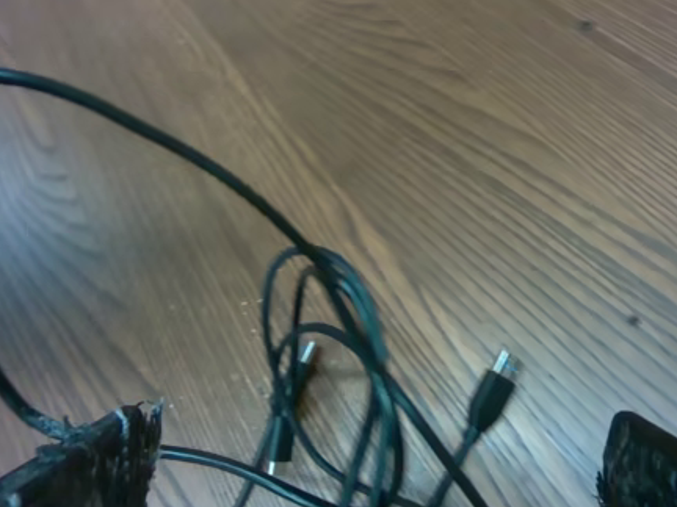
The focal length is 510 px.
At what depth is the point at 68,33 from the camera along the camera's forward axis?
52.2 centimetres

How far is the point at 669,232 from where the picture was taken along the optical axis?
0.27 meters

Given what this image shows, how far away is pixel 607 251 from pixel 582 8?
19.5cm

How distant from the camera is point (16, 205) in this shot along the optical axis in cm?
43.1

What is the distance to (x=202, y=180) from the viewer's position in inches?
15.10

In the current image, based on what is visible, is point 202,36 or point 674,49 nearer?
point 674,49

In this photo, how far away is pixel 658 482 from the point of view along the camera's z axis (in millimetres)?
73

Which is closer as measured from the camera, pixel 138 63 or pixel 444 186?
pixel 444 186

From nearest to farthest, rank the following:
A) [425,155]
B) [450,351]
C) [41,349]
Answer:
[450,351] < [425,155] < [41,349]

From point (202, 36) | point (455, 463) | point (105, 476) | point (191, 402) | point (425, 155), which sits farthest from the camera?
point (202, 36)

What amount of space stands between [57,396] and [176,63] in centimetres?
28.2

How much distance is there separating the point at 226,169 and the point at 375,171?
0.11 meters

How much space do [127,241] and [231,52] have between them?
0.18 m

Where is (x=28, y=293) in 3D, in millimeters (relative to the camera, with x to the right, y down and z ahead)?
(-221, 29, 386)

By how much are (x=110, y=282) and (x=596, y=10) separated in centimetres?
39.4

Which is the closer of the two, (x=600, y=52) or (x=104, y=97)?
(x=600, y=52)

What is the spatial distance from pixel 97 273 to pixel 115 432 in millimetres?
320

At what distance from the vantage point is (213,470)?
0.29 m

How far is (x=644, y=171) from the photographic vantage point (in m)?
0.28

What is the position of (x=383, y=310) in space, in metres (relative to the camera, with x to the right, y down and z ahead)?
(0.027, 0.033, 0.298)

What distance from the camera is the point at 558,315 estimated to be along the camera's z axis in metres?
0.27

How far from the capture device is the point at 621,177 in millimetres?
287

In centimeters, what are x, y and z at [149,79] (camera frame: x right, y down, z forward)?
(-16.2, -15.1, 45.4)
